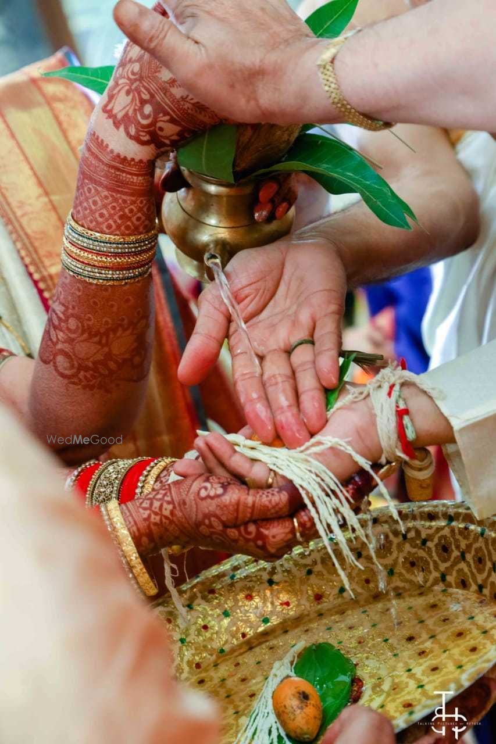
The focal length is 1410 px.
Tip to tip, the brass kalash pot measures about 0.140 m.
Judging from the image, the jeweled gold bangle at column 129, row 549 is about 0.075 m long.
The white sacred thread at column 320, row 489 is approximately 0.052 m in width.
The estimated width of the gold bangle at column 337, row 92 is 0.065 m.
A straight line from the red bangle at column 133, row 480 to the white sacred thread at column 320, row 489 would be 0.178 m long.
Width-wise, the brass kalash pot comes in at 0.094 m.
